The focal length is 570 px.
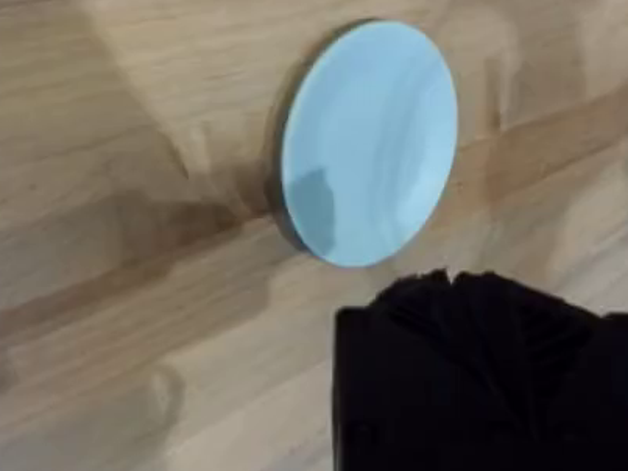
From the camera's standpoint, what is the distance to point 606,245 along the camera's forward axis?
51.1 cm

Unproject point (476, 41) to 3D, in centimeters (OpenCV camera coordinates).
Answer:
(8.7, -10.4, 30.5)

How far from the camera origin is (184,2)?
0.648 ft

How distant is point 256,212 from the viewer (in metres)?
0.243

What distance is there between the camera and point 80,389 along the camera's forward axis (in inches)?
8.37

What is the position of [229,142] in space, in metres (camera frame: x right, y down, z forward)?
(-0.033, -0.037, 0.225)

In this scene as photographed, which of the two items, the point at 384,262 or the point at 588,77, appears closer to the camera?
the point at 384,262

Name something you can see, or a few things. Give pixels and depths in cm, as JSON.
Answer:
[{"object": "blue plate", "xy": [370, 141], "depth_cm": 26.8}]

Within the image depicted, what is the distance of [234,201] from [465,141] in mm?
155

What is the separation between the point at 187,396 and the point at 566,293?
1.184 ft

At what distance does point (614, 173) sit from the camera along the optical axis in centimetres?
47.3

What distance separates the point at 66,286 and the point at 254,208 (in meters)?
0.080

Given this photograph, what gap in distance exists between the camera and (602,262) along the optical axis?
20.31 inches

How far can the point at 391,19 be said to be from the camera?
262mm

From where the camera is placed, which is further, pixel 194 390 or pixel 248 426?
pixel 248 426

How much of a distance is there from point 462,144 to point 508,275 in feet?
0.421

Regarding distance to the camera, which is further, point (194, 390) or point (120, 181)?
point (194, 390)

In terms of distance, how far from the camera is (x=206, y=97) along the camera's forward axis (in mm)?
213
